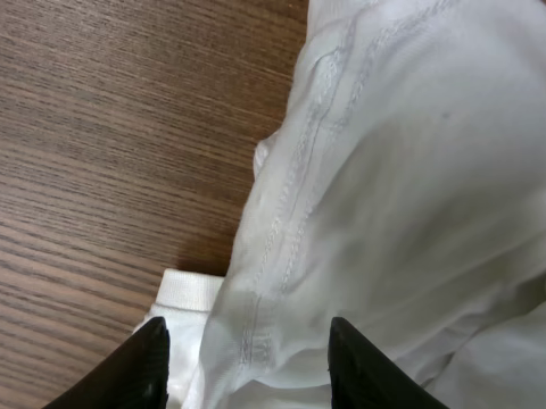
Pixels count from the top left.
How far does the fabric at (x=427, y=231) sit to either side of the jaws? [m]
Something like 0.067 m to the right.

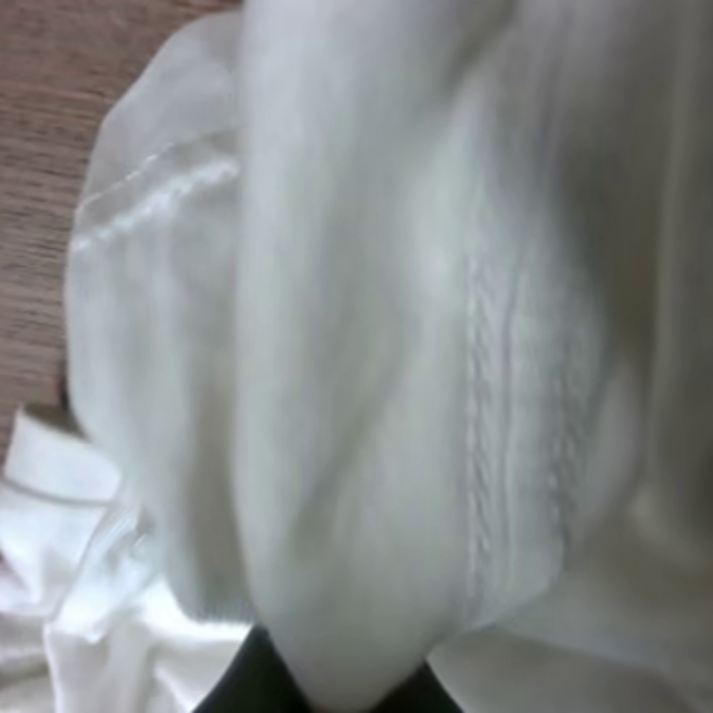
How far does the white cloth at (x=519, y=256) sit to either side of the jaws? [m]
Something like 0.028 m to the right.

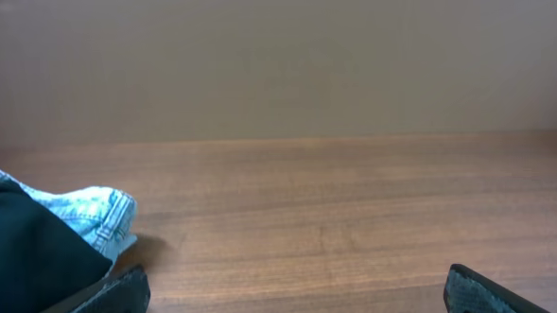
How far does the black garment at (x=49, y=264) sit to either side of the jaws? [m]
Something like 0.181 m to the left.

